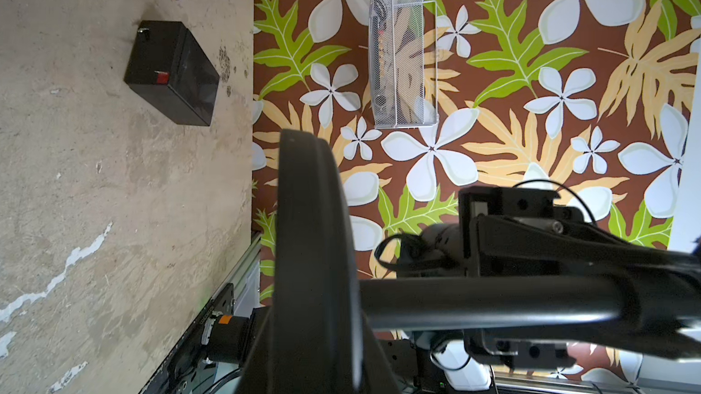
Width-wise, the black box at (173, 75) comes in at 11 centimeters.
